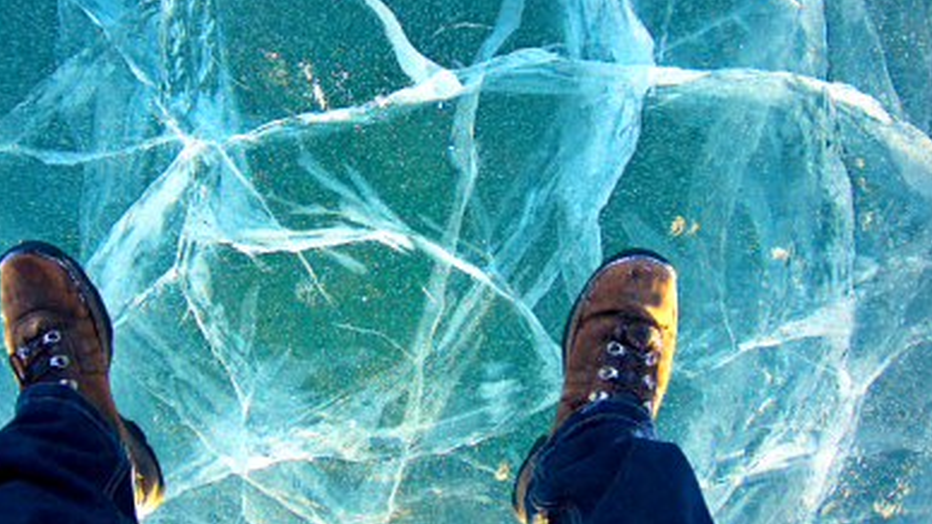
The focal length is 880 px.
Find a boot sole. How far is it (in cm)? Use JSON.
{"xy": [106, 335], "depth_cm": 92.9}
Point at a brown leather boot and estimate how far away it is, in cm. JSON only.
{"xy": [68, 344], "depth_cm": 88.5}
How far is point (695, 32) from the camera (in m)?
0.93
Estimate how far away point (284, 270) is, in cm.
95.9
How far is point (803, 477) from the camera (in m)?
1.02
